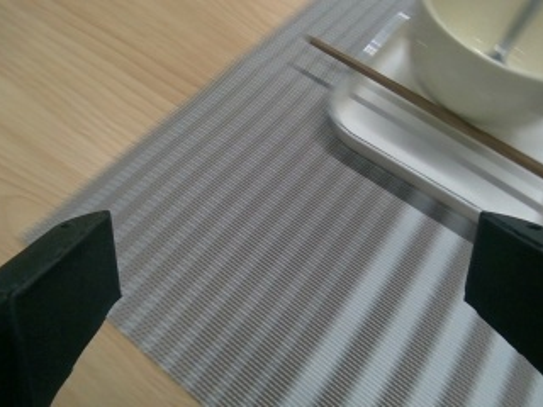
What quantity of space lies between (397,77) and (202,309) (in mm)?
209

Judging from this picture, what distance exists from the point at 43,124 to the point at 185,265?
0.13 metres

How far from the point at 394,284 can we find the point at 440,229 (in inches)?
1.81

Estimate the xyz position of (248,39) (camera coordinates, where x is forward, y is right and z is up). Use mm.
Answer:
(277, -17, 124)

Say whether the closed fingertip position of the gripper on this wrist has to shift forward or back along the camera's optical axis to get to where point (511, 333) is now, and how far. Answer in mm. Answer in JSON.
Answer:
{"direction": "back", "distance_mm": 35}

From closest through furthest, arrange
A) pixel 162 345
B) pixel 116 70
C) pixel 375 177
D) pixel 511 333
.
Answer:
1. pixel 511 333
2. pixel 162 345
3. pixel 375 177
4. pixel 116 70

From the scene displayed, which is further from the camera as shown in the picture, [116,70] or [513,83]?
[116,70]

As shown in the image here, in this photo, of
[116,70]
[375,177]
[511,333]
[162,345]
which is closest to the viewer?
[511,333]

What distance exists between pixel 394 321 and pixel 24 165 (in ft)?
0.72

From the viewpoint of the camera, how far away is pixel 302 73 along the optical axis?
26.5cm

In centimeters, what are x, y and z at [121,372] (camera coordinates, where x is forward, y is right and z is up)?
(16.1, -6.7, -7.5)

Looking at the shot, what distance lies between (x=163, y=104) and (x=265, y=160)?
0.08m

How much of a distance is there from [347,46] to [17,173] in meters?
0.24

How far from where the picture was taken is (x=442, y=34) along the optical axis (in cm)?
19.9

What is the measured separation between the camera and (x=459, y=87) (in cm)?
20.9

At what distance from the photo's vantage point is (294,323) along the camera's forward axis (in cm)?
17.9

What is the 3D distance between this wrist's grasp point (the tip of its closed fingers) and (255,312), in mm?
83

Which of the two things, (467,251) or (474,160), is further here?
(474,160)

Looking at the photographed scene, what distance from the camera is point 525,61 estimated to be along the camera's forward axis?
0.26 meters

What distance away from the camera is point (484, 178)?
0.760 ft

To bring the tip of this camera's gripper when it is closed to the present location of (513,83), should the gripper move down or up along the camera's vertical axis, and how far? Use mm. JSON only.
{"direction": "up", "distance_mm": 67}

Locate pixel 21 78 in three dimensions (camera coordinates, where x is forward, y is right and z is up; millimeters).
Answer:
(238, -167, 83)

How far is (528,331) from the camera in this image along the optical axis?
74 mm

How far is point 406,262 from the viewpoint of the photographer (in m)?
0.20

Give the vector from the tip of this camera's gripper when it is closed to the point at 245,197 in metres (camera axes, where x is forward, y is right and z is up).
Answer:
(0.098, -0.020, 0.010)

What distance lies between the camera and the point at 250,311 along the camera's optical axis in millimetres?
180

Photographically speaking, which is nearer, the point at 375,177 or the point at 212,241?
the point at 212,241
